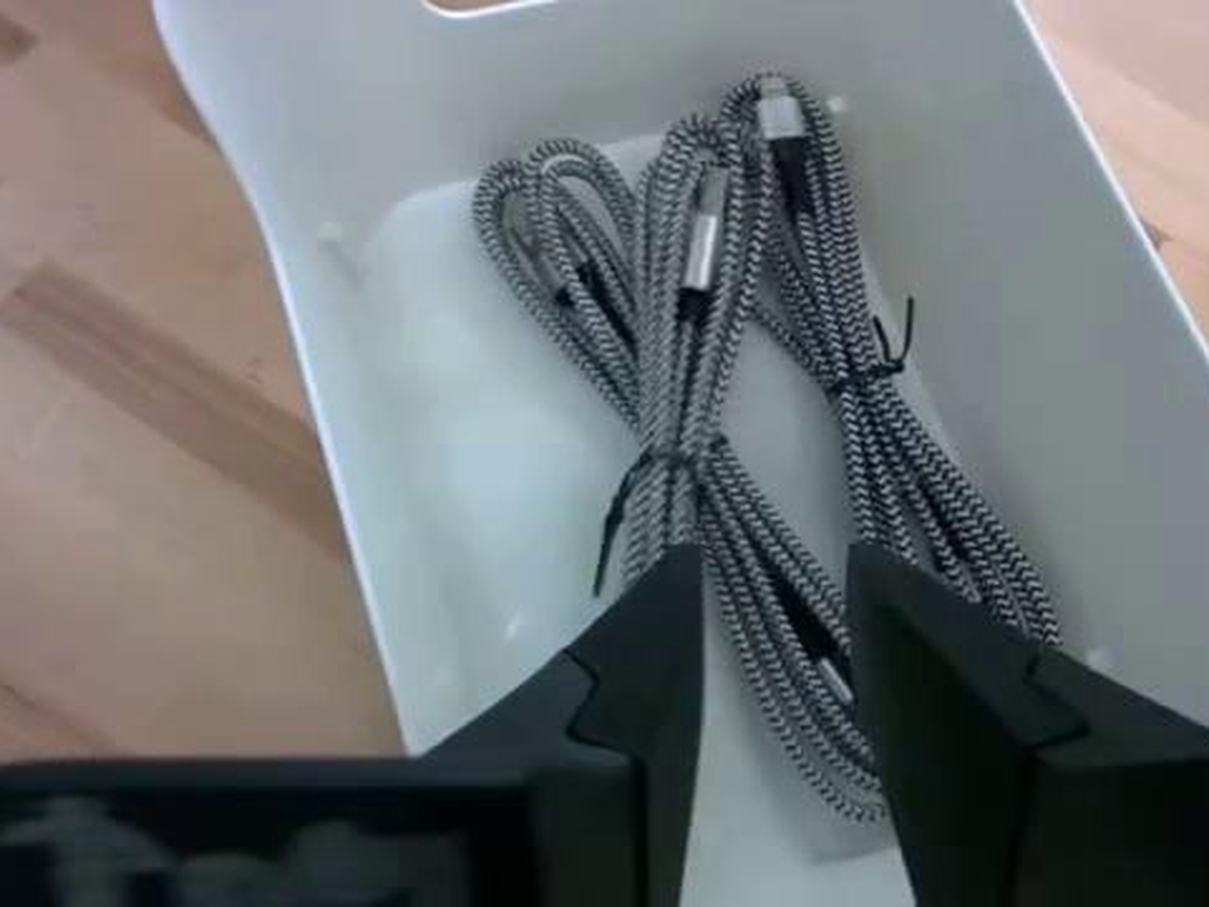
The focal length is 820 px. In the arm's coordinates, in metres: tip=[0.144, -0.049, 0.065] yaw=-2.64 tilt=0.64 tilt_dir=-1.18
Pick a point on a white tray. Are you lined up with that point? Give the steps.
White tray: at (1124, 379)
Where the gripper would land if it went straight down: (742, 622)
Offset right in the picture ≈ 0.063 m
Offset up in the picture ≈ 0.038 m
Picture right, in the arm's axes = (cos(yaw), sin(yaw)) = (cos(-2.64), sin(-2.64)) = (-0.877, -0.481)
Picture up, in the arm's axes = (-sin(yaw), cos(yaw)) = (0.481, -0.877)
Move = offset right × picture right + offset up × picture up = 0.063 × (-0.877, -0.481) + 0.038 × (0.481, -0.877) = (-0.037, -0.064) m
Target = tip + move = (0.144, -0.049) + (-0.037, -0.064) = (0.107, -0.113) m
Distance to move = √((-0.037)² + (-0.064)²) = 0.074 m
Lined up (within 0.02 m)? 0.074 ≥ 0.02, so no
